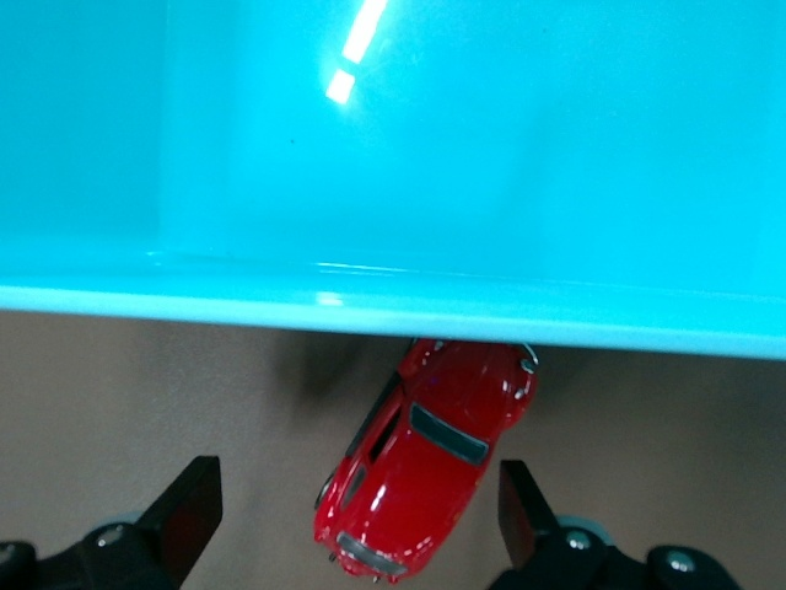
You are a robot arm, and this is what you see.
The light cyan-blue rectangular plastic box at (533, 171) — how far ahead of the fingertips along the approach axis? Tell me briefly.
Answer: That'd be 3.0cm.
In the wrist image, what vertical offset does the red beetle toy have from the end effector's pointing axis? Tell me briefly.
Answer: About 0.7cm down.
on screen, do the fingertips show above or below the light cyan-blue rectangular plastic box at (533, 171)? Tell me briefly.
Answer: The fingertips appear below the light cyan-blue rectangular plastic box at (533, 171) in the image.
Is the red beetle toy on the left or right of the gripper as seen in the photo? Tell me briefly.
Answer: right
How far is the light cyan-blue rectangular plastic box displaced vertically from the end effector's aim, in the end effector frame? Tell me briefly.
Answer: 10.5cm up in the tool frame.
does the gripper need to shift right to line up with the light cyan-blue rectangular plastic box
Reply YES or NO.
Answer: YES
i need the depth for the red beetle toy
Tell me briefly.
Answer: That's 15.9cm.
